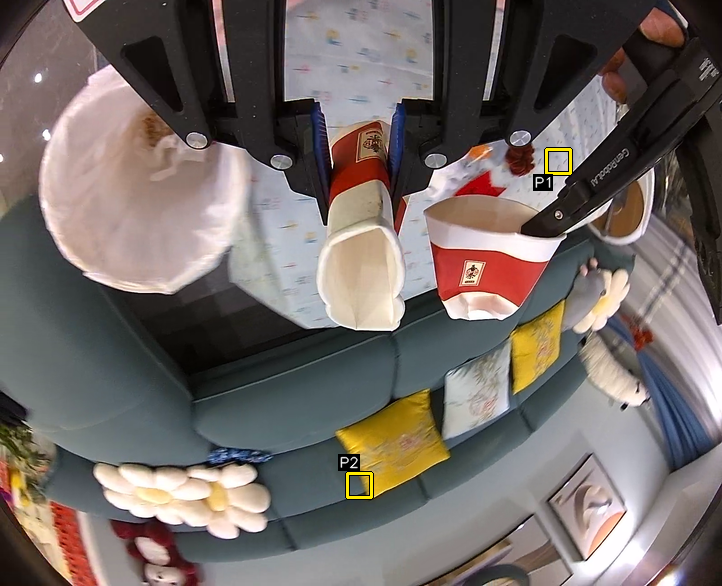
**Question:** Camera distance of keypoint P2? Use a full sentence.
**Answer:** Keypoint P2 lies at roughly 40.8 inches from the camera.

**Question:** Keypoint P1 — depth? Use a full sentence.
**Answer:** In camera coordinates, keypoint P1 has a depth of 18.3 inches.

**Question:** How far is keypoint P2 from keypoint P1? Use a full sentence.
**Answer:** Keypoint P2 and keypoint P1 are 55.1 inches apart.

